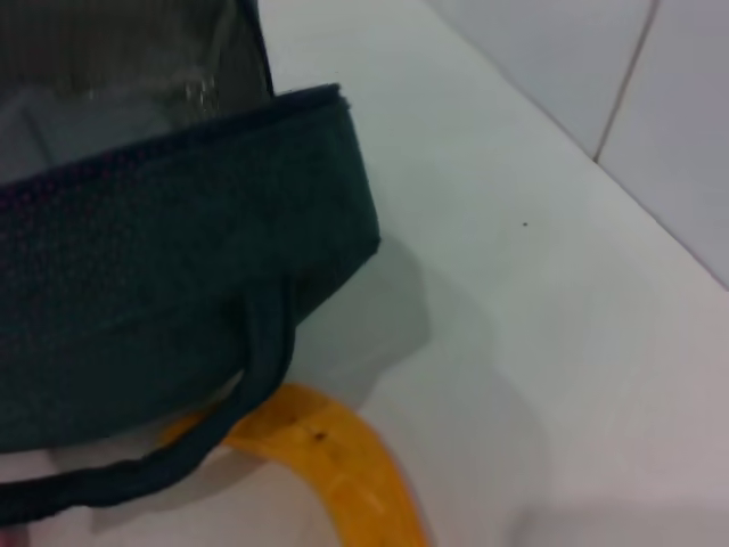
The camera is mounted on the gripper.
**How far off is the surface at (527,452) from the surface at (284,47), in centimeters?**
33.2 cm

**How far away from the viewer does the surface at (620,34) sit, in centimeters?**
37.7 cm

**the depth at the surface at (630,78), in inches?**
15.1 in

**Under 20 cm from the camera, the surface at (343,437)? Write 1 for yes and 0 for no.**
0

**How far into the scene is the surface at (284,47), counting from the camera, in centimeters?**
49.8 cm

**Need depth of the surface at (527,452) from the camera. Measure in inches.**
12.8 in

